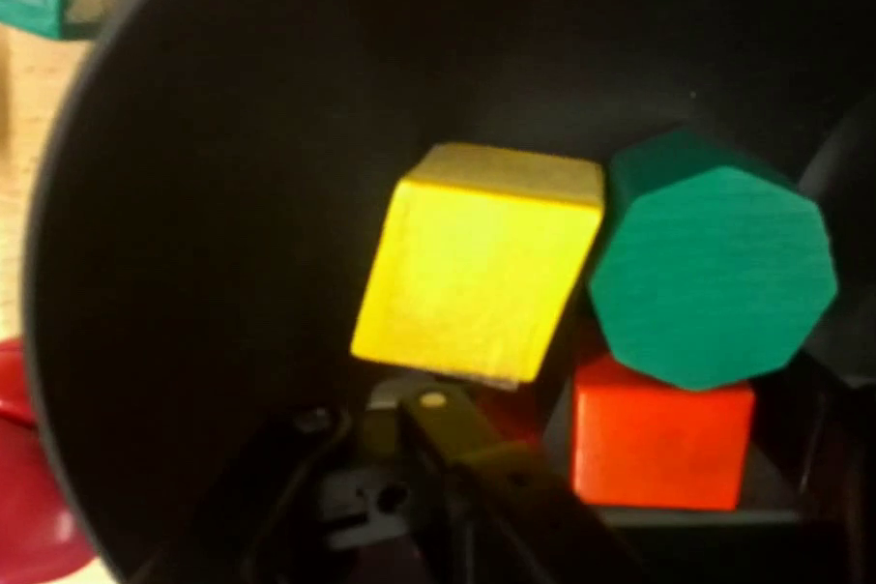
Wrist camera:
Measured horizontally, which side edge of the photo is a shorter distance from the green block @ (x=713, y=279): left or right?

right

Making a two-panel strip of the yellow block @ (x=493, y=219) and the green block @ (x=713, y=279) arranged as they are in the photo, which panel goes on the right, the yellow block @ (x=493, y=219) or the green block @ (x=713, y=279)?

the green block

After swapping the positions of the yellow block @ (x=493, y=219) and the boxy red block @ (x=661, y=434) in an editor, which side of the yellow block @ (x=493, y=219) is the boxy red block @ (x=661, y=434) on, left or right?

left

